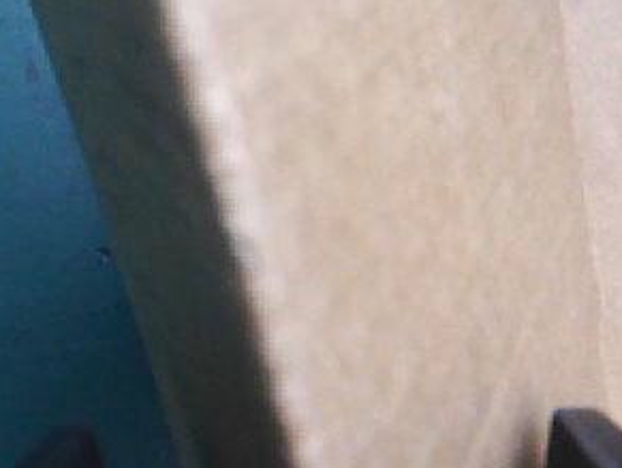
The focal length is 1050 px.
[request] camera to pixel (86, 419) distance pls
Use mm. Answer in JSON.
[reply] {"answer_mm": 258}
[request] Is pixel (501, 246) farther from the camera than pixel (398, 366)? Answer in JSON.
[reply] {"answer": true}
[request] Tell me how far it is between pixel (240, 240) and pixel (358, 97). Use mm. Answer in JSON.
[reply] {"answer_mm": 21}
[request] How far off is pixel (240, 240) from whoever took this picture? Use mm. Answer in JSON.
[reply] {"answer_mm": 72}
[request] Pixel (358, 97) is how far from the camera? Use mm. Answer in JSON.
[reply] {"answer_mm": 87}
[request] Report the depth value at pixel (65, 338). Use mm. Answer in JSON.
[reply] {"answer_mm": 256}
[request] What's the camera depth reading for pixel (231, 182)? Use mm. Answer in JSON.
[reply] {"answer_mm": 71}
